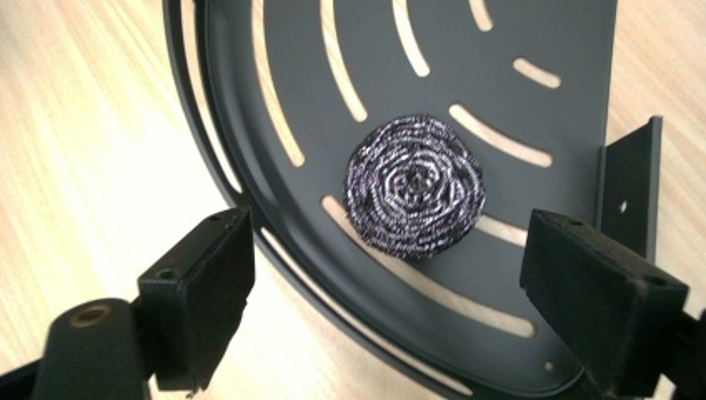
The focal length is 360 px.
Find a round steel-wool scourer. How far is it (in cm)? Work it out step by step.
Location: (415, 192)
Edge pixels: (355, 226), (469, 150)
Span in pixels = √((469 − 355)² + (226 − 150)²) = 137 px
Actual span ≈ 5.5 cm
Distance = focal length × actual span ÷ span in pixels = 360 × 5.5 ÷ 137 = 14.5 cm
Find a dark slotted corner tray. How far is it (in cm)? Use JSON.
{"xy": [555, 32], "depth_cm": 18.4}
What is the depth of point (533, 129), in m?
0.179
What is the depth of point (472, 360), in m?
0.167
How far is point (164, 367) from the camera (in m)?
0.066
